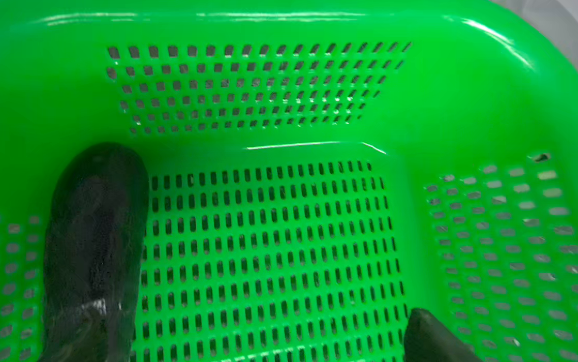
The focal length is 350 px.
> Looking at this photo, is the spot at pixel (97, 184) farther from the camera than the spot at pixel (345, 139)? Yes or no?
no
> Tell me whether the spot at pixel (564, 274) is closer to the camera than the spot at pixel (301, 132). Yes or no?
yes
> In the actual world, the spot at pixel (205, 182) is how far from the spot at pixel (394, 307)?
Approximately 130 millimeters.
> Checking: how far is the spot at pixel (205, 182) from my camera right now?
Roughly 197 millimeters.
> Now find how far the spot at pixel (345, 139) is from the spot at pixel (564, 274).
It's about 117 millimeters.
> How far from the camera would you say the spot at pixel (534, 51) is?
Close to 153 millimeters.
